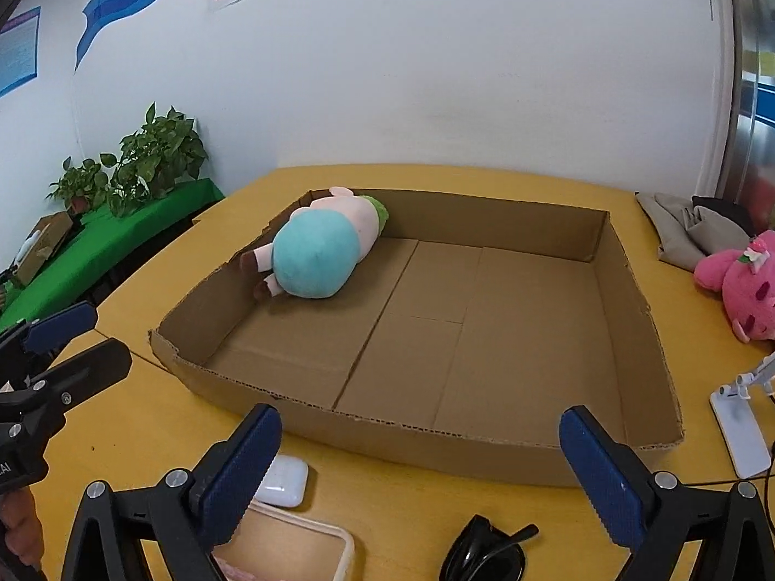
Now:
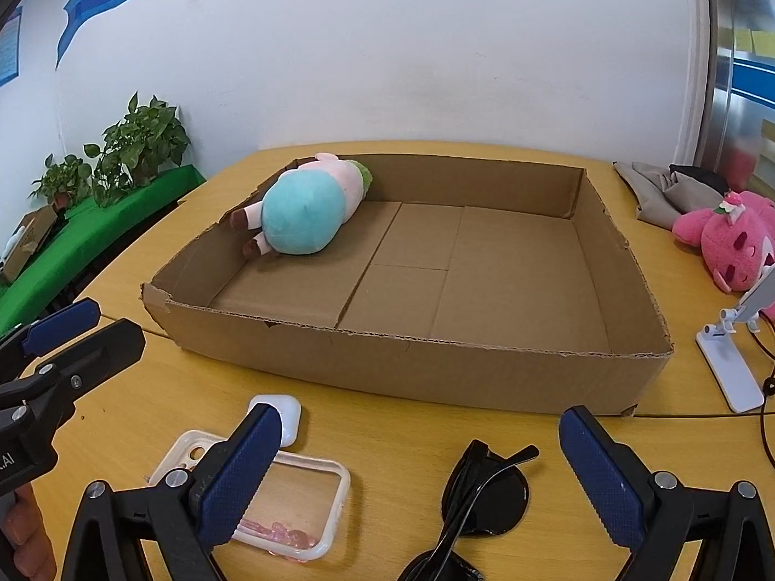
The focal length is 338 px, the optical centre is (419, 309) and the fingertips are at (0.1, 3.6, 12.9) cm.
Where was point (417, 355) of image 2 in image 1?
[425, 439]
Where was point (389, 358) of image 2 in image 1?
[396, 437]
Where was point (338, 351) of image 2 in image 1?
[344, 429]
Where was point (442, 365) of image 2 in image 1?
[449, 447]
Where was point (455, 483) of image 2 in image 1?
[455, 554]
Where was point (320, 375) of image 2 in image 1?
[328, 438]
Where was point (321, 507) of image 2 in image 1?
[326, 568]
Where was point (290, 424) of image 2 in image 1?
[297, 486]
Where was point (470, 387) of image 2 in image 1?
[476, 467]
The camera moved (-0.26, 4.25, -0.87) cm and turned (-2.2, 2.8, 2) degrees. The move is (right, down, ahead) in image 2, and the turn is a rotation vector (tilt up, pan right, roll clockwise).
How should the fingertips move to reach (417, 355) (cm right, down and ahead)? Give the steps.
Match in image 1: (425, 439)
Lens distortion: too large to triangulate
Depth ≈ 19.6 cm
Right of the camera = (x - centre x) · depth / focal length = (417 - 419) · 19.6 / 338 = -0.1 cm
Down from the camera = (y - centre y) · depth / focal length = (355 - 309) · 19.6 / 338 = 2.7 cm
From the fingertips = (right, down, depth) - fingertips = (-0.1, 2.7, 19.6) - (0.1, 3.6, 12.9) = (-0.2, -0.9, 6.7) cm
Between the fingers? no
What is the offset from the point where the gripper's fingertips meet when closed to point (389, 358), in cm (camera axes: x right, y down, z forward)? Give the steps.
Match in image 1: (396, 437)
Lens distortion: too large to triangulate
Depth ≈ 20.4 cm
Right of the camera = (x - centre x) · depth / focal length = (389 - 419) · 20.4 / 338 = -1.8 cm
Down from the camera = (y - centre y) · depth / focal length = (358 - 309) · 20.4 / 338 = 3.0 cm
From the fingertips = (right, down, depth) - fingertips = (-1.8, 3.0, 20.4) - (0.1, 3.6, 12.9) = (-1.9, -0.6, 7.5) cm
Between the fingers? no
